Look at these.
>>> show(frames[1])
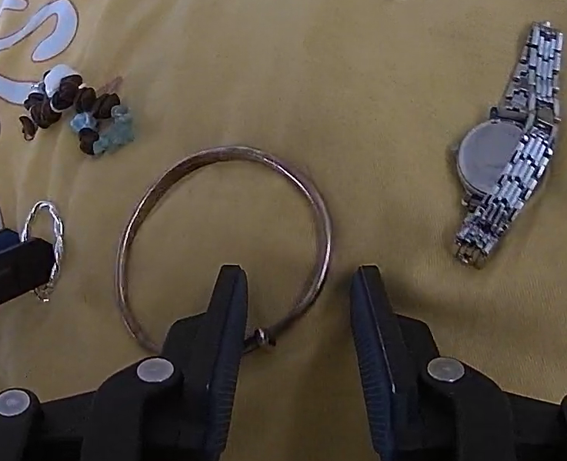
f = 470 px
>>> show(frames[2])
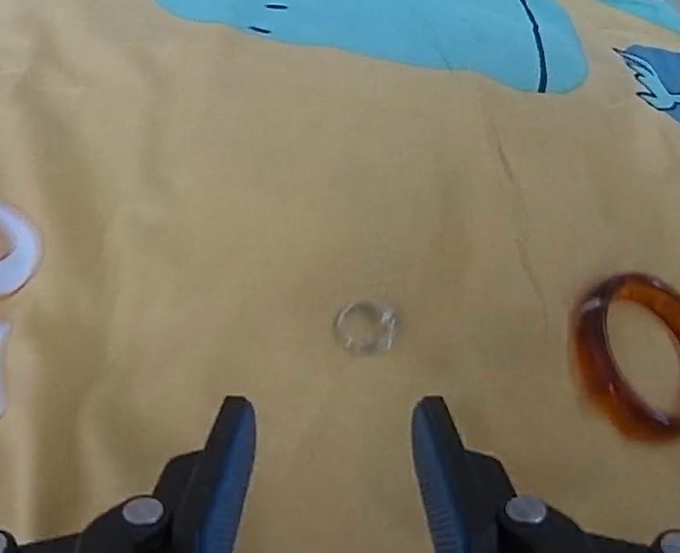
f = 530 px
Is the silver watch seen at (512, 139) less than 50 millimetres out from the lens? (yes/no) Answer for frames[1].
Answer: No.
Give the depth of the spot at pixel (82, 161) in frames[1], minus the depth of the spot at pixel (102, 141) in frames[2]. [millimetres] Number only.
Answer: -45
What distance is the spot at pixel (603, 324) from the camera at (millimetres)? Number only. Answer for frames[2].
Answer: 189
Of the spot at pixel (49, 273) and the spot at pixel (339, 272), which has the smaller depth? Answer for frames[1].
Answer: spot at pixel (339, 272)
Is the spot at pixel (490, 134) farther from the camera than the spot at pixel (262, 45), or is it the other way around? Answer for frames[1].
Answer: spot at pixel (262, 45)
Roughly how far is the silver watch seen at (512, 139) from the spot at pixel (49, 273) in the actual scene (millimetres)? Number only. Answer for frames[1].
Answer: 158
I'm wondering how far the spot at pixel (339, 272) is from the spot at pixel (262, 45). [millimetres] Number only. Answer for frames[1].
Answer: 84
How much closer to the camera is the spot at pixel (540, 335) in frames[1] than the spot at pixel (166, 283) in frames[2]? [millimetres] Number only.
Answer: 91
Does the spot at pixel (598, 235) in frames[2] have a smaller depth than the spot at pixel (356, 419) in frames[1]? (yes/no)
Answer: No.
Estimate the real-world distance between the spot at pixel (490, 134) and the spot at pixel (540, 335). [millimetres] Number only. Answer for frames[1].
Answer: 52
